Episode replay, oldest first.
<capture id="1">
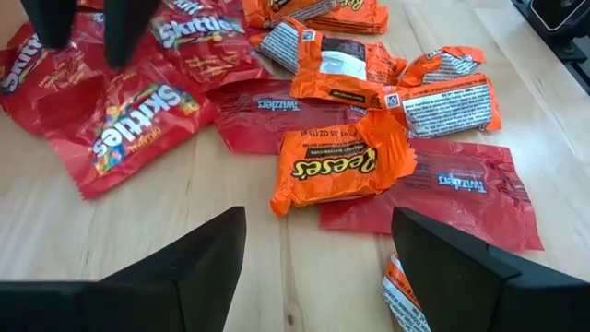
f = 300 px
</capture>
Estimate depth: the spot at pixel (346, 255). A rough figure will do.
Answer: 14 cm.
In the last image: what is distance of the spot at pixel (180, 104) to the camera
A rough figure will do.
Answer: Close to 18 cm.
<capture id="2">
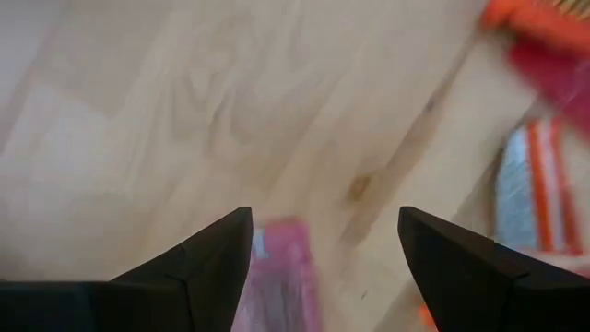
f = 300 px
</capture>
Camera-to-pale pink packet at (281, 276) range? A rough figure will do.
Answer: It's roughly 17 cm from the lens.
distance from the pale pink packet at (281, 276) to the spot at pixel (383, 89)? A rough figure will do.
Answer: Approximately 12 cm.
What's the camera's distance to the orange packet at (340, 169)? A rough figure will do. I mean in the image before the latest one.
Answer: Depth: 15 cm.
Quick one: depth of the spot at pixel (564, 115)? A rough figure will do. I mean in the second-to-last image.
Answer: 20 cm or so.
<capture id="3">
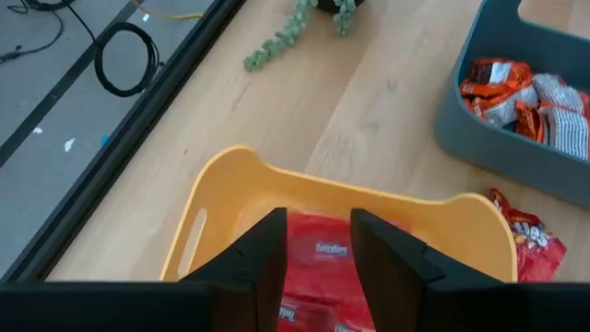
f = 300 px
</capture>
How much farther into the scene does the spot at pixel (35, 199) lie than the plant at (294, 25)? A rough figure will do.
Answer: The gap is 86 cm.
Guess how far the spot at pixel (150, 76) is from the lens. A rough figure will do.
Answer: I'd say 129 cm.
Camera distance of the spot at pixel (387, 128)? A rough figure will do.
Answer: That's 29 cm.
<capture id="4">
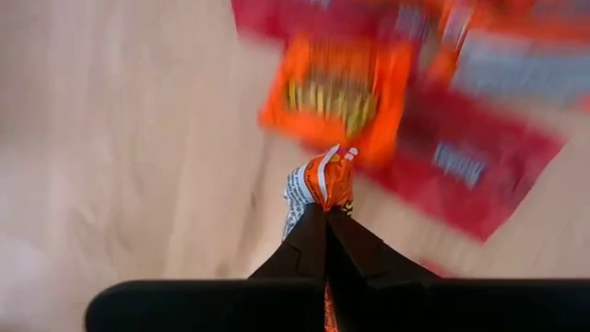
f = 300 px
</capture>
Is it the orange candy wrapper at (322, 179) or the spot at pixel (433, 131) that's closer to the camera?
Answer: The orange candy wrapper at (322, 179) is closest.
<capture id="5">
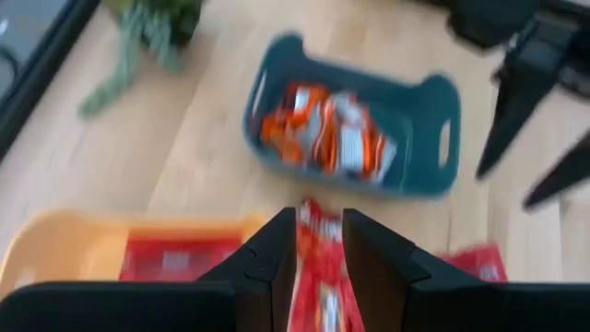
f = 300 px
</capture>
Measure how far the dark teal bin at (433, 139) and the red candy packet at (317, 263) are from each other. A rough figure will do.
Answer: I'd say 19 cm.
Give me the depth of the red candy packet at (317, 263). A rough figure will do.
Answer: 30 cm.
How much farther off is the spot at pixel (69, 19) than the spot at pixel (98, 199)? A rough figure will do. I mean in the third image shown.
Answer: 121 cm more distance.
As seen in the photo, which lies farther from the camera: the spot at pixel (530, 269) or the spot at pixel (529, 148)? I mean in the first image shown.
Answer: Looks like the spot at pixel (529, 148).
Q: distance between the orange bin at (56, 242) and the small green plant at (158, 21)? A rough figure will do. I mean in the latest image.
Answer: Looks like 23 cm.
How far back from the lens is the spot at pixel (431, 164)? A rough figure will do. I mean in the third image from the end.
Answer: The depth is 28 cm.
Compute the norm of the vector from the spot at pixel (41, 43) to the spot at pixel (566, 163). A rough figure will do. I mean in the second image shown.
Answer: I'd say 29 cm.
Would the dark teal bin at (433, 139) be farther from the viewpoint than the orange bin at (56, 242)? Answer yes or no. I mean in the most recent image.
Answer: Yes.
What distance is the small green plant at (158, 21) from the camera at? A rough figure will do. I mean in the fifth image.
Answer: About 30 cm.
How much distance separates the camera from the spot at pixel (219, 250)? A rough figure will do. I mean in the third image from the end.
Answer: The spot at pixel (219, 250) sits about 24 cm away.
